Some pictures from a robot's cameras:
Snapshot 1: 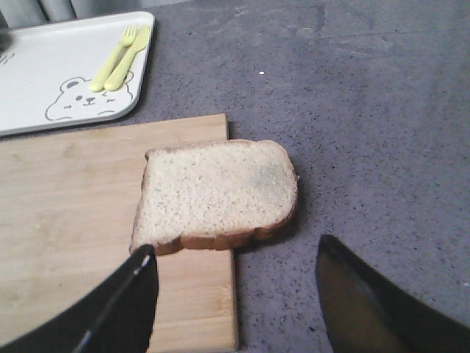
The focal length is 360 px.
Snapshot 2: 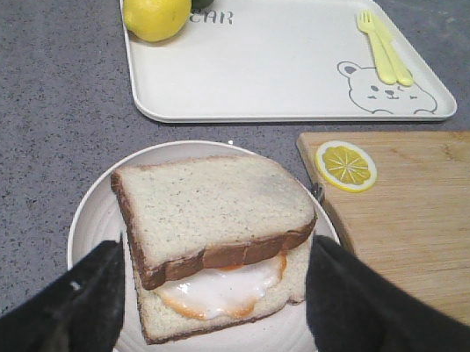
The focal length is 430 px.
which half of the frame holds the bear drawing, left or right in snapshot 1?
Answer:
left
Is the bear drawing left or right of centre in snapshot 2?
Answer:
right
